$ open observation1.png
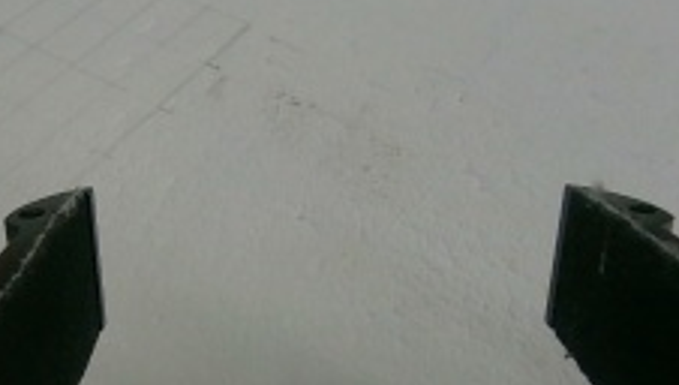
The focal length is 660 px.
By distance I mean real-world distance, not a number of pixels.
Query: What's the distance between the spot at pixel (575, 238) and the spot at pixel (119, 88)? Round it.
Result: 15 centimetres
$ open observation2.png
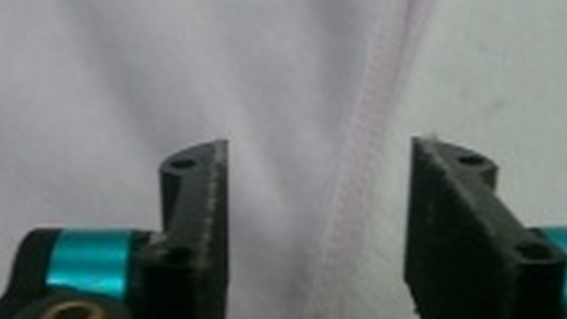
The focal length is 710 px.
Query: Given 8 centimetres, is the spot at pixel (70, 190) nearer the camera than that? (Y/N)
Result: N
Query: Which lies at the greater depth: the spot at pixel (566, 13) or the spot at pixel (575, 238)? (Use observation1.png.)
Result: the spot at pixel (566, 13)
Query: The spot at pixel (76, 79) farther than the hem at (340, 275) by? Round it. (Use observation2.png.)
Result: 3 centimetres
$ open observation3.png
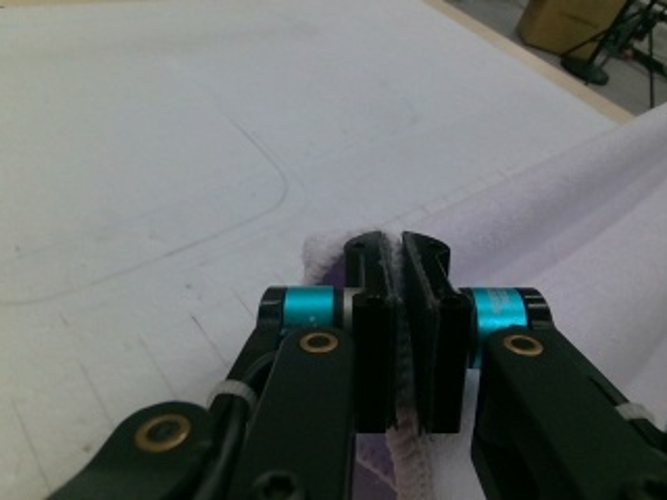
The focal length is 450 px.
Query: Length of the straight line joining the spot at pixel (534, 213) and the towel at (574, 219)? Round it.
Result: 3 centimetres
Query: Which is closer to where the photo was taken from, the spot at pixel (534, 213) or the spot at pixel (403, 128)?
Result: the spot at pixel (534, 213)
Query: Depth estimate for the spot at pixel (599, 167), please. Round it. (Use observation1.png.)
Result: 18 centimetres
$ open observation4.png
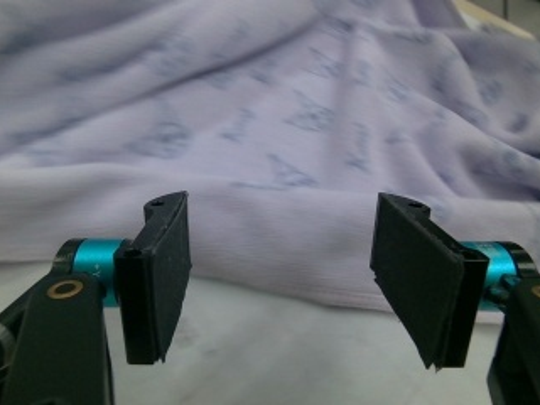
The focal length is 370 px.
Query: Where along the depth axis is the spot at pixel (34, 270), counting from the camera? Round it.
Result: 9 centimetres
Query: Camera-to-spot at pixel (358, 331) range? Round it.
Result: 13 centimetres
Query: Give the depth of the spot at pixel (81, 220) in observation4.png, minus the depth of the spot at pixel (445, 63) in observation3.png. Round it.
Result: -29 centimetres
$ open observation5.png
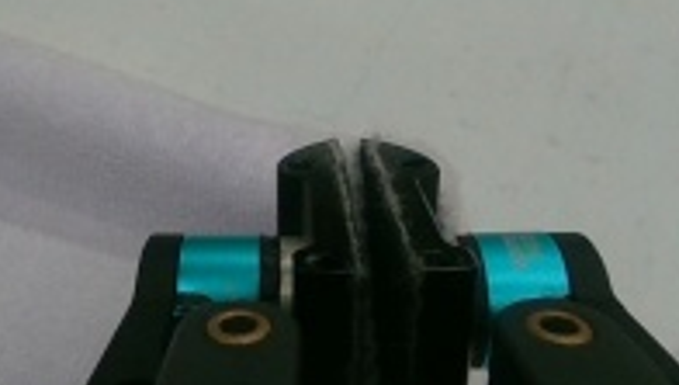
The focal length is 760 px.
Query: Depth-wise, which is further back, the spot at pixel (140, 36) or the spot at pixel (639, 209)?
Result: the spot at pixel (140, 36)
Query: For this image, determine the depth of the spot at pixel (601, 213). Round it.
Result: 20 centimetres
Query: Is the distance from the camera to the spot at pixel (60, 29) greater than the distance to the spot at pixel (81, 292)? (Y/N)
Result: Y
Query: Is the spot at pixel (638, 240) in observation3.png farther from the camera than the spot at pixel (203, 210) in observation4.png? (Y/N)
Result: Y
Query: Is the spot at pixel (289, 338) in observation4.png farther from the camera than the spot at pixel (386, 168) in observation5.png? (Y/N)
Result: Y
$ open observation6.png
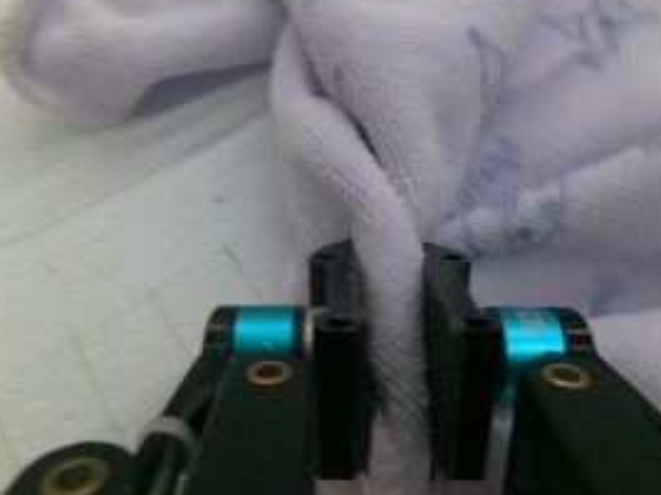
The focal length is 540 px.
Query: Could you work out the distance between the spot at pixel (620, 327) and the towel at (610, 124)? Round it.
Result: 5 centimetres
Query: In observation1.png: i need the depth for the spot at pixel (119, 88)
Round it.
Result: 20 centimetres
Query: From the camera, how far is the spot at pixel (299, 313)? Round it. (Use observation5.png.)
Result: 8 centimetres
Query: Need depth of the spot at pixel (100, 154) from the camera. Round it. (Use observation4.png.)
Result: 14 centimetres
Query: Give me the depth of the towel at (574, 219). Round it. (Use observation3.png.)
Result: 20 centimetres
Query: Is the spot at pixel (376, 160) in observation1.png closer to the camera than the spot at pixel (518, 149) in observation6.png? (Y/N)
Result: N
